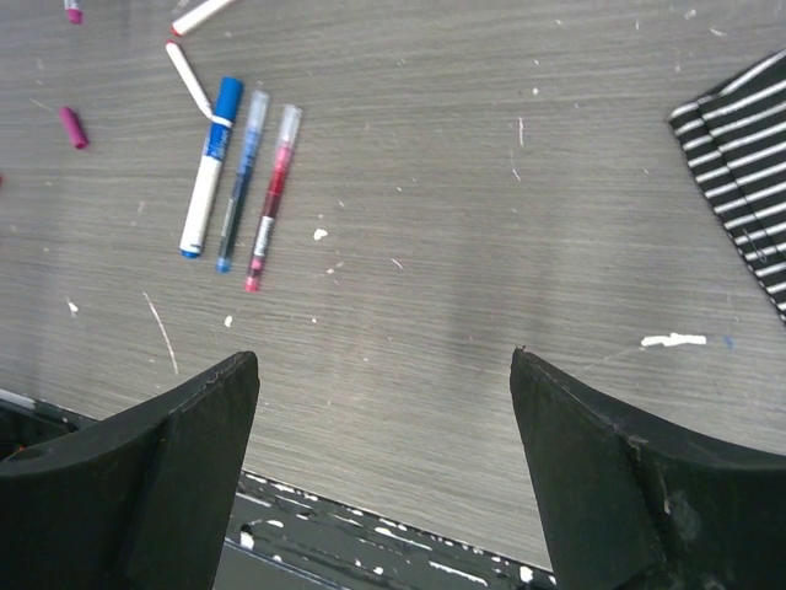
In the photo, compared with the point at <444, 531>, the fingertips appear higher.
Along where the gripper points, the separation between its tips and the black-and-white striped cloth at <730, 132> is 144 millimeters.
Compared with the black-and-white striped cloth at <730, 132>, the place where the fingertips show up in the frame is lower.
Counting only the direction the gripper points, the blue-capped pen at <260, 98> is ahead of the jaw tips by 268 millimeters.
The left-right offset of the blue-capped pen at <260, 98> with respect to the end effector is 93 millimeters to the left.
